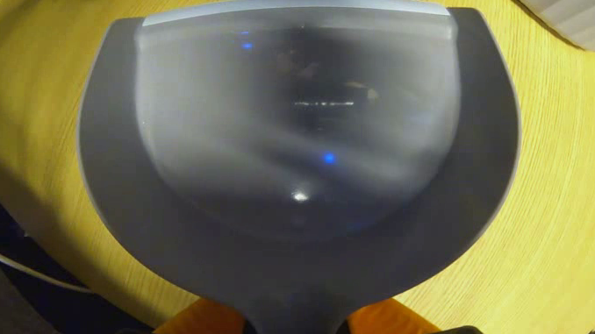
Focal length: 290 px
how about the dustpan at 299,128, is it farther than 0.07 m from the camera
yes

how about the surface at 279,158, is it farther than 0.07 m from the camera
yes

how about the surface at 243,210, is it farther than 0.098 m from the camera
yes

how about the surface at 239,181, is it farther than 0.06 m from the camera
yes

